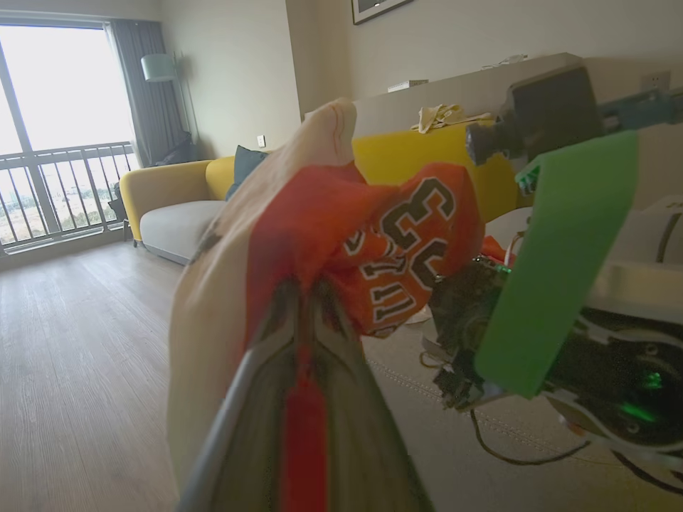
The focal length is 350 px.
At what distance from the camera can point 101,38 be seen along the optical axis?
2.923 m

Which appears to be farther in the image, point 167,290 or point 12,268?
point 12,268

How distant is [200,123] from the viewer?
3.143 meters

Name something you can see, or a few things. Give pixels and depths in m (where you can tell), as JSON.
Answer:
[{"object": "wide window", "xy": [3, 107]}, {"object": "yellow sofa", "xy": [174, 193], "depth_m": 2.617}]

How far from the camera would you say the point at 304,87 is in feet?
7.347

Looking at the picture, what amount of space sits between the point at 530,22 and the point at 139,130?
3.187m

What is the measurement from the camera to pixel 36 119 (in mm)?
2716

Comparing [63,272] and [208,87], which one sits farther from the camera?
[208,87]

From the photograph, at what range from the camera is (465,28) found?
1.692 meters

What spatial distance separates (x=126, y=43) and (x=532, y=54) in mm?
3291

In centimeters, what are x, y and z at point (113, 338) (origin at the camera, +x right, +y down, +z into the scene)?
(-95.0, 34.8, 138.9)

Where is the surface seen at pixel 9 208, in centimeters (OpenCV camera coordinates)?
(-284.9, -40.3, 271.2)

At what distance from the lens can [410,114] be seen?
1.712m

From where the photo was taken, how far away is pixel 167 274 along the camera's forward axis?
6.901 feet

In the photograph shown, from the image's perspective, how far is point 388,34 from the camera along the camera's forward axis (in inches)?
77.39

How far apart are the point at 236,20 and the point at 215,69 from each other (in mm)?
484

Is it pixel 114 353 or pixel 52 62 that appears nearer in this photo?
pixel 114 353

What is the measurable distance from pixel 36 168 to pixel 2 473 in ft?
9.872
